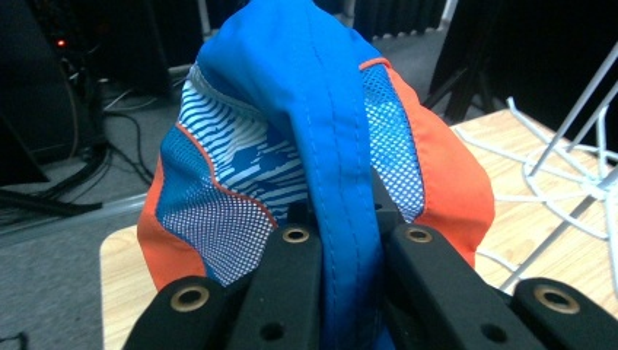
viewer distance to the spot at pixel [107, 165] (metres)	1.3
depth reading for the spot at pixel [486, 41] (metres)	1.4
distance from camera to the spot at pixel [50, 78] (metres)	1.1
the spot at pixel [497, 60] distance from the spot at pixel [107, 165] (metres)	1.8
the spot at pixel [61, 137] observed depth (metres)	1.2
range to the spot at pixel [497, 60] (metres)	1.5
